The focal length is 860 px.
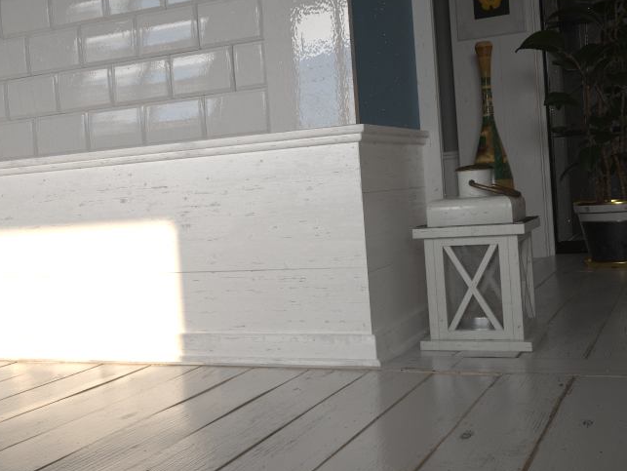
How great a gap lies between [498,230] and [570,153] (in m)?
2.62

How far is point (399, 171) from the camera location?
94.9 inches

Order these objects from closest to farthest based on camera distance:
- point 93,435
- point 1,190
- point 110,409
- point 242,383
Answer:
point 93,435 < point 110,409 < point 242,383 < point 1,190

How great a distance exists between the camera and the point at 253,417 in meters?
1.73

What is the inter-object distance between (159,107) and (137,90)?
0.29 feet

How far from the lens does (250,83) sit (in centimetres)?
220

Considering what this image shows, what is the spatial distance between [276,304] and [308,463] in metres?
0.85

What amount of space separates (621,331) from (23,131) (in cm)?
178

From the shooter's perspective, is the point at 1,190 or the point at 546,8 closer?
the point at 1,190

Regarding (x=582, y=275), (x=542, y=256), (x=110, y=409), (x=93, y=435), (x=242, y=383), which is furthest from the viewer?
(x=542, y=256)

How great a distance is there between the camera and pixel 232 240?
7.49 ft

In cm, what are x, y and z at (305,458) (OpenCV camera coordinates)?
(-1, 37, 145)

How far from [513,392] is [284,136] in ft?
2.76

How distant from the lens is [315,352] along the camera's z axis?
7.21ft

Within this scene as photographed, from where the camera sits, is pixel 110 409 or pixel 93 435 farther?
pixel 110 409

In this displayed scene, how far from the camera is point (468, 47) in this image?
4.62 meters

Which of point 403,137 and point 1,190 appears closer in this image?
point 403,137

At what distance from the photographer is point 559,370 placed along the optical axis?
1959 millimetres

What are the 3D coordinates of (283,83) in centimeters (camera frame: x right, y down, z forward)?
(-8, -38, 216)

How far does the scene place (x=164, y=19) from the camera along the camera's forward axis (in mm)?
2283

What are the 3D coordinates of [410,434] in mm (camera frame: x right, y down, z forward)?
(172, 354, 1555)

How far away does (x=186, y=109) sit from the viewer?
2277 millimetres

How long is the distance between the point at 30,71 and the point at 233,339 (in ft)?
3.26
